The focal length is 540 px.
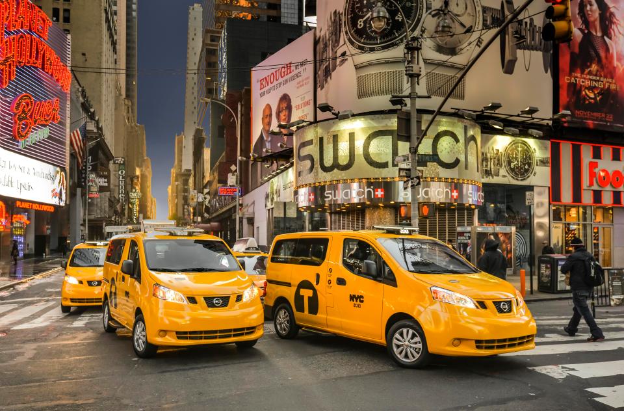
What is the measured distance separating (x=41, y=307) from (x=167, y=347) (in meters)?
8.64

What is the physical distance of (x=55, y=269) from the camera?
32906 millimetres

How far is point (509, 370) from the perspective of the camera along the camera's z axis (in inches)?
292

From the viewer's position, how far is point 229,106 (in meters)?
58.2

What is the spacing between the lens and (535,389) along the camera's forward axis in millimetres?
6480

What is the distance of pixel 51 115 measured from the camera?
155ft

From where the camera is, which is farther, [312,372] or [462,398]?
[312,372]

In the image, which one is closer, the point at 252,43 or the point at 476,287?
the point at 476,287

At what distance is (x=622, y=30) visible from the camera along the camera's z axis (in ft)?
105

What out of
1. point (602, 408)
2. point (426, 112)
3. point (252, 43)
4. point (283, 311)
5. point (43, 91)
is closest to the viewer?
point (602, 408)

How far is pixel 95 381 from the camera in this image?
6883mm

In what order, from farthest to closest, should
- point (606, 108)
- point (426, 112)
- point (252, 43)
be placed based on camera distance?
point (252, 43), point (606, 108), point (426, 112)

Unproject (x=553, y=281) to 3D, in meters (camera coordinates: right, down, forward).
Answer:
(8.00, 2.53, 17.92)

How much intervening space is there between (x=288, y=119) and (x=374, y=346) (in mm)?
28684

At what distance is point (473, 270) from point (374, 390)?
291 centimetres

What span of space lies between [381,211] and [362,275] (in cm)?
1754

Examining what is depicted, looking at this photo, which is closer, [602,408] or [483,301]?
[602,408]

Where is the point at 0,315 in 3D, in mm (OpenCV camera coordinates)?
(-7960, 2797, 13812)

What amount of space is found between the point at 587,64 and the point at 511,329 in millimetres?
28486

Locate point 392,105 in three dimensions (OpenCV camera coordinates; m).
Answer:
(3.65, -4.53, 24.39)

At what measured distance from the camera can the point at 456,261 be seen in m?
8.54

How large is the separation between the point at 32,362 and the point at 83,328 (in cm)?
332

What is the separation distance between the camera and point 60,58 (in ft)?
168
